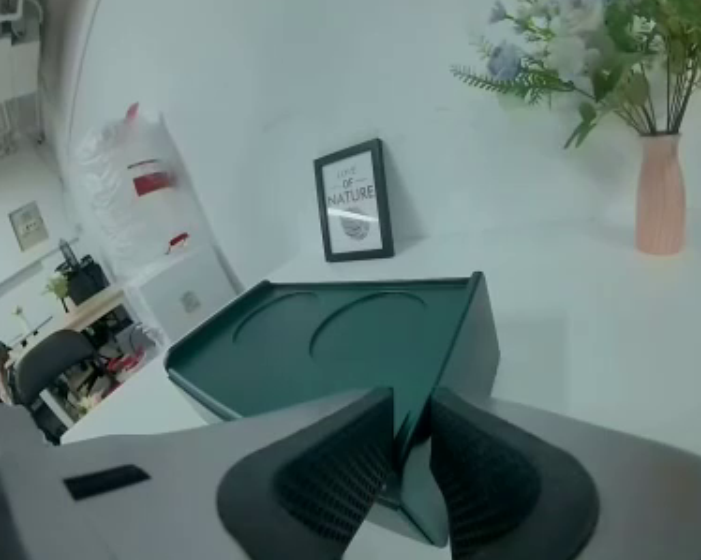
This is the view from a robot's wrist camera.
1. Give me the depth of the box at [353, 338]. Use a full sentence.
The box at [353, 338] appears at a camera distance of 0.172 m.
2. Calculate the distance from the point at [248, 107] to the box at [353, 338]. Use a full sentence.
A string stretched from the point at [248, 107] to the box at [353, 338] would measure 0.628 m.
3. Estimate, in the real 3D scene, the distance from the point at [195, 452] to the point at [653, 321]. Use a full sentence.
A straight line from the point at [195, 452] to the point at [653, 321] would be 0.288 m long.
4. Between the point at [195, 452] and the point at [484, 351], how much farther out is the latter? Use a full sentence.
Compared with the point at [195, 452], the point at [484, 351] is farther from the lens by 0.090 m.
